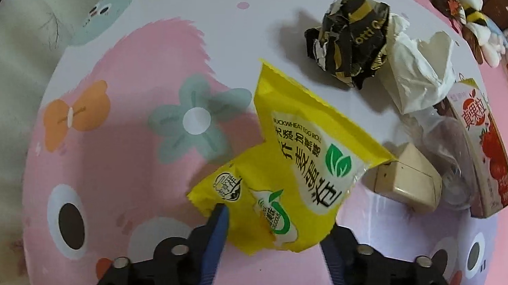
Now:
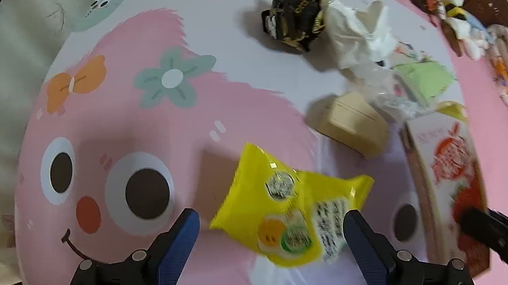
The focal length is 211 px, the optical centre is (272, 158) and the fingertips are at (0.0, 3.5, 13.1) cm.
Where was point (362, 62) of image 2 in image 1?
[425, 107]
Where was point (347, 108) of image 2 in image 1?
[409, 169]
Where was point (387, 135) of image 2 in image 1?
[440, 190]
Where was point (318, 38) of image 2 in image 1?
[375, 74]
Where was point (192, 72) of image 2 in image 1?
[223, 112]
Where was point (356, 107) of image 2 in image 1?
[415, 165]
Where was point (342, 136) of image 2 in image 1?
[399, 198]
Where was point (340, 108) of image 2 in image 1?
[402, 172]
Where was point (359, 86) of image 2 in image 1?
[408, 126]
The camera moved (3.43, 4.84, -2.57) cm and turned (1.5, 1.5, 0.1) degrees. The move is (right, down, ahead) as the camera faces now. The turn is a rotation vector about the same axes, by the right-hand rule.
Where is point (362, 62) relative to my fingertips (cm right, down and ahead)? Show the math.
In image 1: (425, 107)
Lens distortion: too large to triangulate
Depth by eye ≈ 15.7 cm
Right of the camera ≈ 7.8 cm
Down from the camera ≈ -8.3 cm
From the fingertips = (right, down, depth) − fingertips = (7.8, -8.3, 15.7) − (0.0, 3.5, 13.1) = (7.8, -11.8, 2.6) cm
Would closing now pinch that exact spot? no
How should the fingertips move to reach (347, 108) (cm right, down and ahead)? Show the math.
In image 1: (409, 169)
Lens distortion: too large to triangulate
Depth by eye ≈ 15.0 cm
Right of the camera ≈ 5.7 cm
Down from the camera ≈ -3.8 cm
From the fingertips = (right, down, depth) − fingertips = (5.7, -3.8, 15.0) − (0.0, 3.5, 13.1) = (5.7, -7.3, 1.9) cm
Would closing now pinch that exact spot? no
